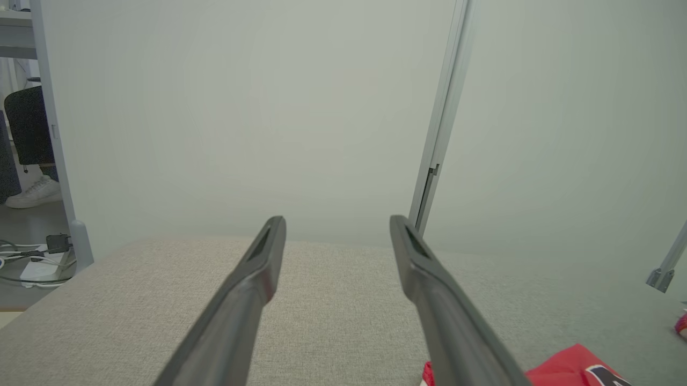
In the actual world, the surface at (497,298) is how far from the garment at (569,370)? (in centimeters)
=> 15.6 cm
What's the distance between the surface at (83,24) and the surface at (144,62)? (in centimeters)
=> 14.8 cm
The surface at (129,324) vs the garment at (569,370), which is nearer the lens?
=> the garment at (569,370)
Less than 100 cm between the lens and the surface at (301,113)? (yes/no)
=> yes
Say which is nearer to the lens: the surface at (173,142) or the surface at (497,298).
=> the surface at (497,298)
